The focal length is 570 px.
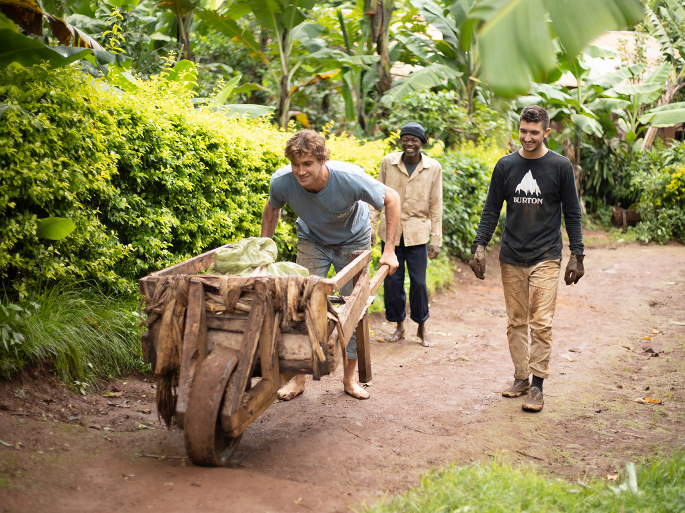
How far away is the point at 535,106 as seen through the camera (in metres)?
4.45

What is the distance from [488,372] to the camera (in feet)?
18.6

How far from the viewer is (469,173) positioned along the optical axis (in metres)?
11.0

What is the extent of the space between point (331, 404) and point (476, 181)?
7416 mm

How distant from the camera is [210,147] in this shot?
5537mm

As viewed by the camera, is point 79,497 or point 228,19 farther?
point 228,19

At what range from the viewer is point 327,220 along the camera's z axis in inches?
176

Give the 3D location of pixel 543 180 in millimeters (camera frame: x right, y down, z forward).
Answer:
(1618, -612, 4528)

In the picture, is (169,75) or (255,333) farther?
(169,75)

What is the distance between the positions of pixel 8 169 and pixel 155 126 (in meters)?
1.33

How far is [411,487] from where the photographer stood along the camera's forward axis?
2.91m

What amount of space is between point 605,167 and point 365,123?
9212 mm

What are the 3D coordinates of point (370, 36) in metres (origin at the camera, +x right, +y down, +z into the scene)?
(0.58, -4.47, 11.50)

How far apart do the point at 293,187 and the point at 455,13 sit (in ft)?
28.5

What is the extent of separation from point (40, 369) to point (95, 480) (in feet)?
4.72

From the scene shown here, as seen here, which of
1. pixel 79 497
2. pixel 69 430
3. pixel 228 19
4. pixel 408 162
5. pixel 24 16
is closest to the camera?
pixel 79 497

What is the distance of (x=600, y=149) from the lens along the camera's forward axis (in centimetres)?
1770

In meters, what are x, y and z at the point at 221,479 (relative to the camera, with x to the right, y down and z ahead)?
(-0.60, 1.11, 2.83)

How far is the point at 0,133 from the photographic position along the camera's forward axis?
3666mm

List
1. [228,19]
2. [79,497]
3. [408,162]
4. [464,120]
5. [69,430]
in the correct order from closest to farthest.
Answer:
[79,497], [69,430], [408,162], [228,19], [464,120]

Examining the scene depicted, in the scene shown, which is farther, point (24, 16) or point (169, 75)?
point (169, 75)

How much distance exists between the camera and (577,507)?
2.68m

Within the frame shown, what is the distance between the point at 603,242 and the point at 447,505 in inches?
565
